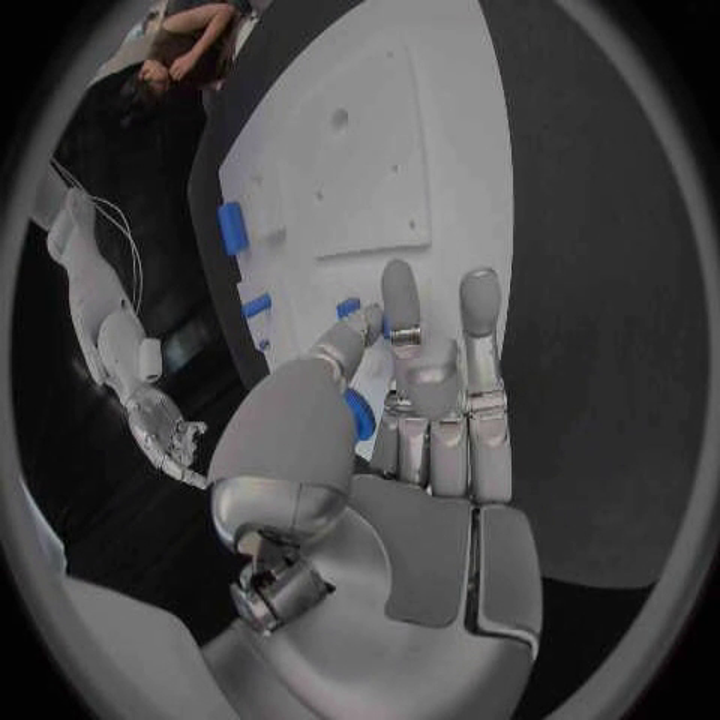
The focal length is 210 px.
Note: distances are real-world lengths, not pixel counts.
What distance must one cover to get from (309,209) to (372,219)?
2.66 inches

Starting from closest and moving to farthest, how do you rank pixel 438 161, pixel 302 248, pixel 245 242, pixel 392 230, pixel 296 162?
pixel 438 161
pixel 392 230
pixel 296 162
pixel 302 248
pixel 245 242

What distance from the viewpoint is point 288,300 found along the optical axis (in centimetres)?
22.9

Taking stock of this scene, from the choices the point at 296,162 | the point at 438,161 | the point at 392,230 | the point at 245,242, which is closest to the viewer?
the point at 438,161

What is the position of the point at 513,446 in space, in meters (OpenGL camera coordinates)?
(0.128, -0.059, -0.138)

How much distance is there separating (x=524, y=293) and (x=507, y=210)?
0.040 meters

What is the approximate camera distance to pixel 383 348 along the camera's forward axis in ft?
0.553

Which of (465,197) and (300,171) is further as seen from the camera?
(300,171)

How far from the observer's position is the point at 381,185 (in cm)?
10.7

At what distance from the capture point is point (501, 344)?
0.112 meters

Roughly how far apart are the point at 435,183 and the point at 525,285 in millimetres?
71

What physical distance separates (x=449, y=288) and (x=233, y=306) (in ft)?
1.496

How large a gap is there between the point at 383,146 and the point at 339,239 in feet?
0.210

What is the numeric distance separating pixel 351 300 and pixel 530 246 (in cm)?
12.8

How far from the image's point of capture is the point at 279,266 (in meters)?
0.217

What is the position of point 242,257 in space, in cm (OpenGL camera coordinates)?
(-19.5, 13.3, -27.2)

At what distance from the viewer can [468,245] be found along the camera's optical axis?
0.101m

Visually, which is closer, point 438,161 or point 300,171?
point 438,161

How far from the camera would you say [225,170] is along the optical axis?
20.8cm

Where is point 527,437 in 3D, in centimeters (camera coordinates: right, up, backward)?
(13.2, -5.0, -12.6)

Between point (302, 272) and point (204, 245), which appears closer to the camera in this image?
point (302, 272)

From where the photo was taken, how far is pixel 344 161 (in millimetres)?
113

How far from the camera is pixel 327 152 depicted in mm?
117
